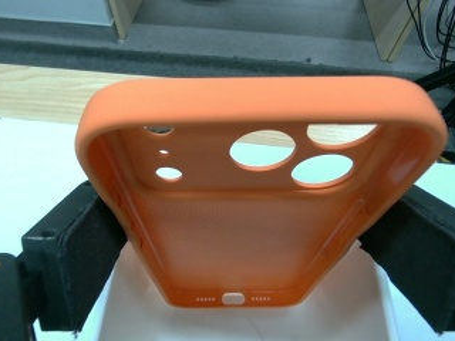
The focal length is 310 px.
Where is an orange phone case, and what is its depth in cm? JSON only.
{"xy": [242, 232], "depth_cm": 10.0}
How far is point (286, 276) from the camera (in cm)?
15.1
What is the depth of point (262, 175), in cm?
7.8
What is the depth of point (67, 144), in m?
0.261
